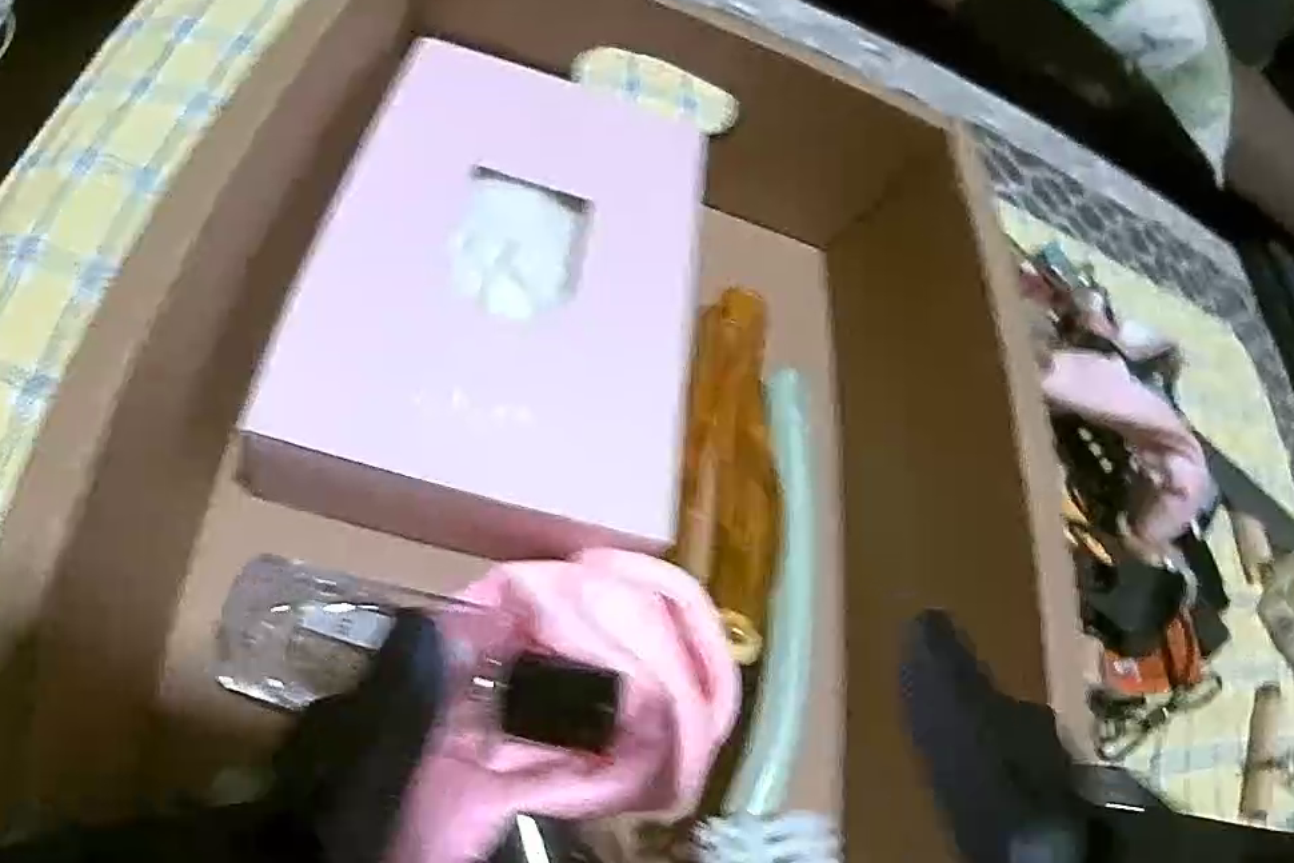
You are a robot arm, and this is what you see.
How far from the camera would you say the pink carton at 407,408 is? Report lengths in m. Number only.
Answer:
0.203
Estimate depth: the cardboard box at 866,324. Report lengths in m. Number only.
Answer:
0.315
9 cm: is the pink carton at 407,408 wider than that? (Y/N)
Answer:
Y
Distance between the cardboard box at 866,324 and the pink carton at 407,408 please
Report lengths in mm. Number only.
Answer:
185
